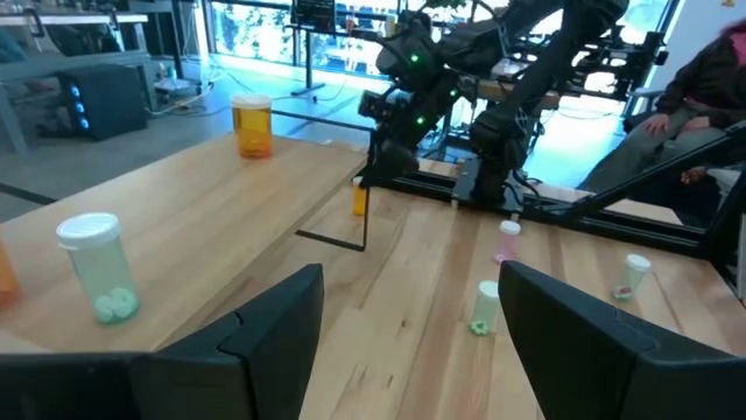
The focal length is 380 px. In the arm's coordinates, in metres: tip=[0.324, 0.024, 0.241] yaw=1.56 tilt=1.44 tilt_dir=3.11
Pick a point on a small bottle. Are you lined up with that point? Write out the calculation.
Small bottle: at (89, 239)
Going straight down, the gripper lands: below the image
Error right in the image ≈ -0.158 m
Error up in the image ≈ 0.080 m
Image right, in the arm's axes = (cos(yaw), sin(yaw)) = (cos(1.56), sin(1.56)) = (0.011, 1.000)
Image up, in the arm's axes = (-sin(yaw), cos(yaw)) = (-1.000, 0.011)
Move = error right * image right + error up * image up = -0.158 * (0.011, 1.000) + 0.080 * (-1.000, 0.011) = (-0.082, -0.157) m
Goal = tip + move = (0.324, 0.024) + (-0.082, -0.157) = (0.242, -0.133) m
Length of the move = sqrt((-0.082)^2 + (-0.157)^2) = 0.177 m
Lined up (within 0.02 m)? 0.177 >= 0.02, so no
